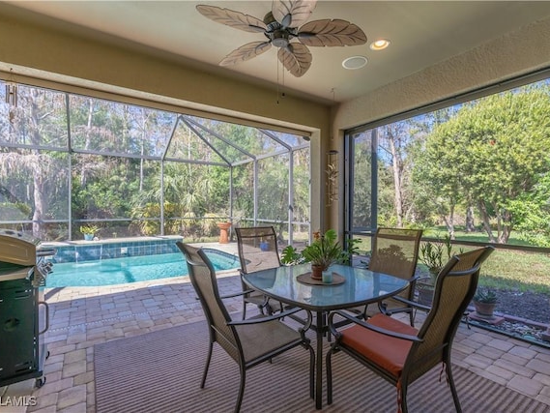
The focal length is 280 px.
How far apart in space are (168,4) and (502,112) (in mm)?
3443

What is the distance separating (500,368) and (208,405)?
2280mm

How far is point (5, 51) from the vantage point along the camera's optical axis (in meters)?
2.43

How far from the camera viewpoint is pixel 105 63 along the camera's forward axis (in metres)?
2.83

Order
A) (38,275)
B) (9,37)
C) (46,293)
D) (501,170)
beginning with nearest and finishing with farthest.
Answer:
(38,275), (9,37), (501,170), (46,293)

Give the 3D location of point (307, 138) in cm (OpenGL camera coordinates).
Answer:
(58, 118, -483)

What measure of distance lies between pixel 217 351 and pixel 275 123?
312 cm

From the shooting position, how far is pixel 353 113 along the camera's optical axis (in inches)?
168

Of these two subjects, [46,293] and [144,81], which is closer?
[144,81]

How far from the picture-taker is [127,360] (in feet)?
7.81

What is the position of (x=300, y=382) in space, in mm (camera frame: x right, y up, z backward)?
(187, -1296, -2048)

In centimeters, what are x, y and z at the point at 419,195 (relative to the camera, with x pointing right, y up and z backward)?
(196, 14, -376)

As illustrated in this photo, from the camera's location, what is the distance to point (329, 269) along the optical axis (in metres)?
2.35

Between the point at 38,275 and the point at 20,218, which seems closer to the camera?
the point at 38,275

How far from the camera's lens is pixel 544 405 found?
70.1 inches

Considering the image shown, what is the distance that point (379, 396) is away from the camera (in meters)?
1.89

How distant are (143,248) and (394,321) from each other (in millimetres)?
6984

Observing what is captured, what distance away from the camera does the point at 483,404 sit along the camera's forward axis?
70.9 inches

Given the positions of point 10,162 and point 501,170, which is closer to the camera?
point 501,170

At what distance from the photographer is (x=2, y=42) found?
7.96ft

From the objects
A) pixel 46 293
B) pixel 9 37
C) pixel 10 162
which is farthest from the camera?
pixel 10 162

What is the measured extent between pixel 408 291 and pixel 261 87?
307cm

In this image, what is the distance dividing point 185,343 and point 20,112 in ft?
18.2
